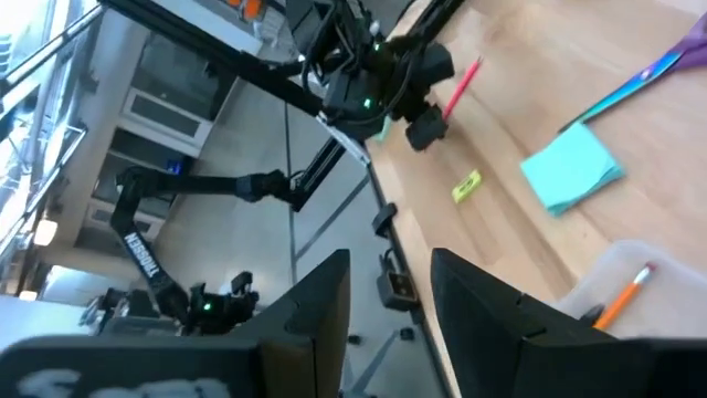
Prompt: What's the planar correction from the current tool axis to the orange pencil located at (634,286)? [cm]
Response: 22.4 centimetres right, then 11.6 centimetres down

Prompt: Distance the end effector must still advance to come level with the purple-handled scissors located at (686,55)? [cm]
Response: ~25.6 centimetres

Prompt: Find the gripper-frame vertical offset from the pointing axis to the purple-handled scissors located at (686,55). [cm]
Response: 6.7 centimetres up

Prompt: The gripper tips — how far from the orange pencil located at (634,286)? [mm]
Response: ~298 millimetres

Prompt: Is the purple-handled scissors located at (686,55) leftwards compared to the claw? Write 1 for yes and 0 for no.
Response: 0

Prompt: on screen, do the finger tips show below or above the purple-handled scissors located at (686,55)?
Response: below

